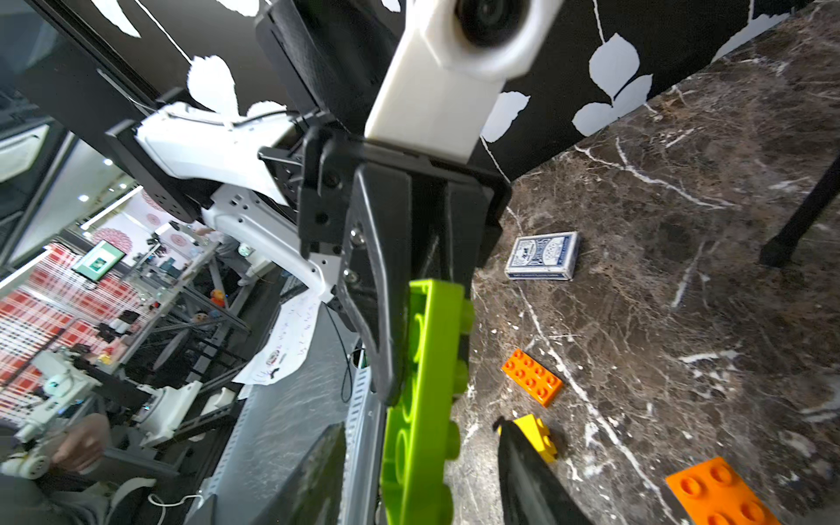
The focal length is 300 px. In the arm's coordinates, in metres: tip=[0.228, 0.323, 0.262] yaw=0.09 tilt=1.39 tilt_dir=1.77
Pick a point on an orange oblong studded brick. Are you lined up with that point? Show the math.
Orange oblong studded brick: at (540, 383)
Where the gripper would land if lowered vertically: (417, 438)
Error right in the picture: about 0.012 m
Error up in the picture: about 0.140 m
Picture right, in the arm's axes = (cos(yaw), sin(yaw)) = (cos(0.09), sin(0.09)) = (0.996, 0.090)
Picture up, in the arm's axes = (-sin(yaw), cos(yaw)) = (-0.090, 0.996)
Move = error right * picture right + error up * picture up = 0.012 * (0.996, 0.090) + 0.140 * (-0.090, 0.996) = (-0.001, 0.141) m
Target = tip + move = (0.228, 0.323) + (-0.001, 0.141) = (0.227, 0.464) m
Distance to move = sqrt((-0.001)^2 + 0.141^2) = 0.141 m
Lined up (within 0.02 m)? 0.141 >= 0.02, so no
